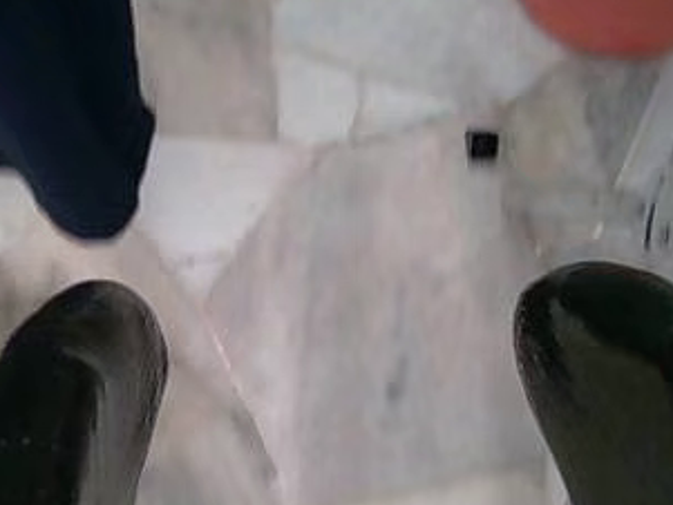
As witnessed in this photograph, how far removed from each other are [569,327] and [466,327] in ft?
2.23

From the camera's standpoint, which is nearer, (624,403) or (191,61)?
(624,403)

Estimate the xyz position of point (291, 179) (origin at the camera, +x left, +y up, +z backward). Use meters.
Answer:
(0.041, 0.062, -0.816)

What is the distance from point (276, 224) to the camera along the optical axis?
0.80 m

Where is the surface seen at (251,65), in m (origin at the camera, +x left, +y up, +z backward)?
(0.081, 0.172, -0.866)

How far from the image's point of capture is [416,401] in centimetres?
73.2

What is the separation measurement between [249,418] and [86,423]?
664mm

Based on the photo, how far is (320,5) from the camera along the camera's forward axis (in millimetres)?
898

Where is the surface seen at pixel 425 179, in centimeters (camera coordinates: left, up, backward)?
(-7.5, 6.1, -82.5)

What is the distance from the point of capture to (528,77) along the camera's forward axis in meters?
0.88

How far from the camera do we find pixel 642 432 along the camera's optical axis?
0.257ft

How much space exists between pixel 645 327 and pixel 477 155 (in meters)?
0.77

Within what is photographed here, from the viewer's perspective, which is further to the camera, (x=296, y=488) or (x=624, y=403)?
(x=296, y=488)

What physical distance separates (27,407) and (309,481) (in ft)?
2.15

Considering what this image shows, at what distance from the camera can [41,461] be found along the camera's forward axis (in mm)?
59

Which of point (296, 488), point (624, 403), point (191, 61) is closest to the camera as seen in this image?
point (624, 403)

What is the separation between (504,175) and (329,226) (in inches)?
6.31

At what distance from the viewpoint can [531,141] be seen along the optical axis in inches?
33.51

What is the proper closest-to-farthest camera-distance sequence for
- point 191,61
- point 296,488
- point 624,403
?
point 624,403, point 296,488, point 191,61

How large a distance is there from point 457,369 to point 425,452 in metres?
0.07

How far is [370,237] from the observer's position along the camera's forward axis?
79.6 centimetres

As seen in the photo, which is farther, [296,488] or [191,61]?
[191,61]

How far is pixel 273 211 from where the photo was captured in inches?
31.54
